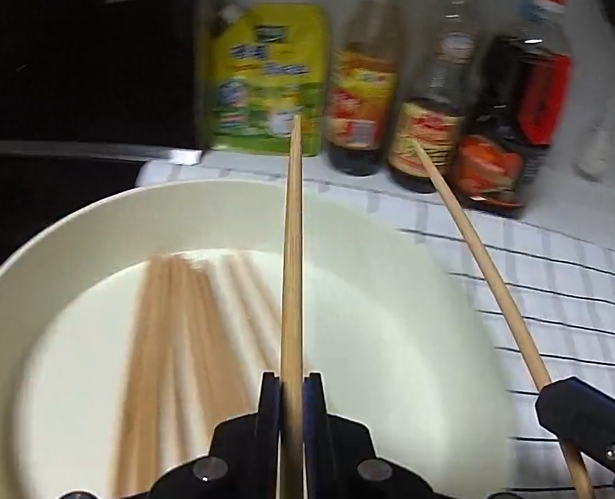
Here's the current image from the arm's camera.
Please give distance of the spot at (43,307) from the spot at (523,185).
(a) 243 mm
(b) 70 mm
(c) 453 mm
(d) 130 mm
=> c
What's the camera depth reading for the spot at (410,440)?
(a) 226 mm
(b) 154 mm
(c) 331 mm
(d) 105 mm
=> a
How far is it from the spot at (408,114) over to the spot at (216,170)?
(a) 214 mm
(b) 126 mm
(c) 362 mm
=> a
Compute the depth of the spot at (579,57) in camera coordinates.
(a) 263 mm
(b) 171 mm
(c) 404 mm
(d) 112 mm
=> c
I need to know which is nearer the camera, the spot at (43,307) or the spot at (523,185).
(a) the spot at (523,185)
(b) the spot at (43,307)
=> b
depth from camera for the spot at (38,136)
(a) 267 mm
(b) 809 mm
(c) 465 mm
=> c
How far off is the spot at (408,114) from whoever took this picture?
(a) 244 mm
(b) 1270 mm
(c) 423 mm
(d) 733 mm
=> c
